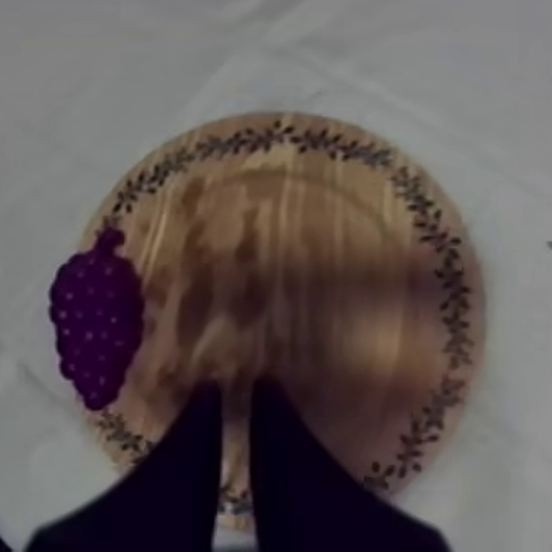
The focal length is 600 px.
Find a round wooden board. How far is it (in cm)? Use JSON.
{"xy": [297, 250], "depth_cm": 42.4}
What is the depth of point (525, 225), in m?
0.401
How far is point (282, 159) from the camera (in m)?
0.438
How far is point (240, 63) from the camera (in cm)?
47.0
